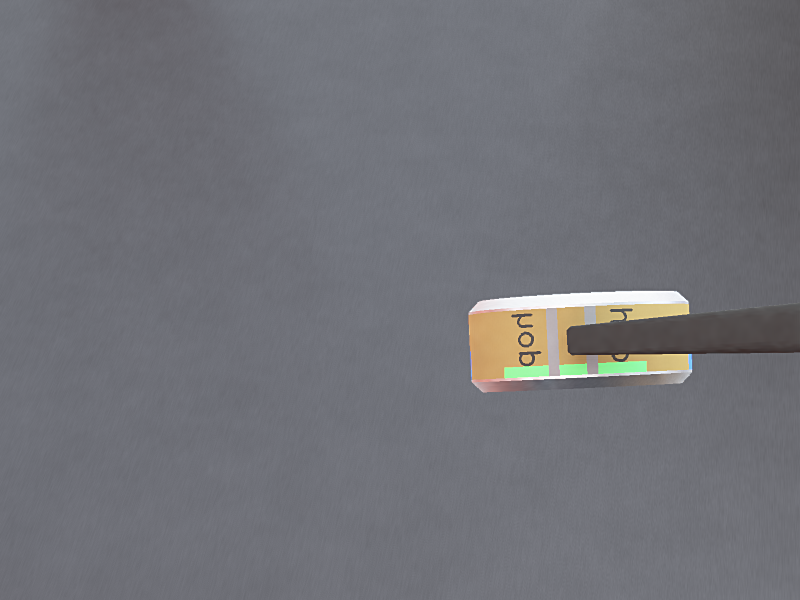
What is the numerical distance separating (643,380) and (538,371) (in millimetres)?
39

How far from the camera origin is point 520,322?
753mm

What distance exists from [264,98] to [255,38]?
0.14 metres

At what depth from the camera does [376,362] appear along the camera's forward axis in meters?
2.23

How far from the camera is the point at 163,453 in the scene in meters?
2.12

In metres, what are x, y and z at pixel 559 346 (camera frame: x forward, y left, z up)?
(0.746, -0.058, -0.017)

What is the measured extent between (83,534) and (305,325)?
38.2 centimetres

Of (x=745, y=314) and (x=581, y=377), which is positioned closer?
(x=745, y=314)

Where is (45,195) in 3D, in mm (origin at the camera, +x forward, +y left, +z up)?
(2466, 430, 127)

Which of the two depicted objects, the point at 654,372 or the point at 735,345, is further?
the point at 654,372

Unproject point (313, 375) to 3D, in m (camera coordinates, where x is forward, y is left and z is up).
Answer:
(2.210, 0.094, -0.082)

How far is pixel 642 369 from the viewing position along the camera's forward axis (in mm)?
749

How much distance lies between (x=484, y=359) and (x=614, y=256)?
161.1cm

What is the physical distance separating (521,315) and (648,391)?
1451 mm

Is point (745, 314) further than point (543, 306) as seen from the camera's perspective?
No

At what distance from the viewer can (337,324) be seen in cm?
227.5

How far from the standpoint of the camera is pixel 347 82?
8.688ft

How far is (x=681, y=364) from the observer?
764 mm

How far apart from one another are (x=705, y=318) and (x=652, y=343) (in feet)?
0.07

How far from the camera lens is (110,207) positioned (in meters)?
2.45

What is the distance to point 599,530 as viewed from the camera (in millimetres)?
2027
